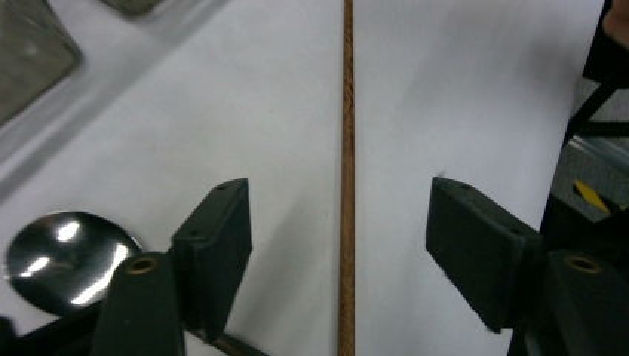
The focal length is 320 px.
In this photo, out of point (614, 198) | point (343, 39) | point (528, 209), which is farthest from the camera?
point (614, 198)

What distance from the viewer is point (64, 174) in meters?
0.139

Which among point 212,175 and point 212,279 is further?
point 212,175

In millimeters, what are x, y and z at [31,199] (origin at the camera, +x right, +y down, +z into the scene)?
(-118, 9, 134)

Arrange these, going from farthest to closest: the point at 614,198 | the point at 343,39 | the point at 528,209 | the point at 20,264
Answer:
the point at 614,198
the point at 343,39
the point at 528,209
the point at 20,264

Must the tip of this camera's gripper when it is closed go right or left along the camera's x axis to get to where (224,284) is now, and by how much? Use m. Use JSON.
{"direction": "left", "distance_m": 0.030}

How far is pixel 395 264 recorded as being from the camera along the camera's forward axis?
15.1cm

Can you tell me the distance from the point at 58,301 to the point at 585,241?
335 millimetres

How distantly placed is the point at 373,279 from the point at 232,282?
8.5cm

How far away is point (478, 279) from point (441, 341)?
0.080 meters

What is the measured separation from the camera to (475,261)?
0.081m

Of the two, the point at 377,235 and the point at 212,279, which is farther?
the point at 377,235

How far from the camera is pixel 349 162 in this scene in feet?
0.539

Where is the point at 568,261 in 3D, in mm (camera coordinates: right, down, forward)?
(51, 17, 64)

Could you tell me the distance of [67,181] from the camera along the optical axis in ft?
0.454

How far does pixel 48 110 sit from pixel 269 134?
10.2cm

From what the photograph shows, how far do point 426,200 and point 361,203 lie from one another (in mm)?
35

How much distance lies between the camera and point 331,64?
0.186 meters

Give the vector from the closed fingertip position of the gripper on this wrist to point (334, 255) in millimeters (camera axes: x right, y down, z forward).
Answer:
(0, 28, 34)

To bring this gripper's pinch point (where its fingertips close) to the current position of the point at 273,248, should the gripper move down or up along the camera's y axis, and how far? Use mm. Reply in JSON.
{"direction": "down", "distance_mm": 24}

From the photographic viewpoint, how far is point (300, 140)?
165mm

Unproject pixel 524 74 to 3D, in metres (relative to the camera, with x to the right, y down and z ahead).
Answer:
(0.138, -0.068, 0.210)

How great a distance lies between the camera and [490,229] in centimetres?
7.5

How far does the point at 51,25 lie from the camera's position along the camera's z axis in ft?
0.433

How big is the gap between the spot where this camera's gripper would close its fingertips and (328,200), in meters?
0.043

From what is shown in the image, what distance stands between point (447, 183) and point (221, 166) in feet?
0.332
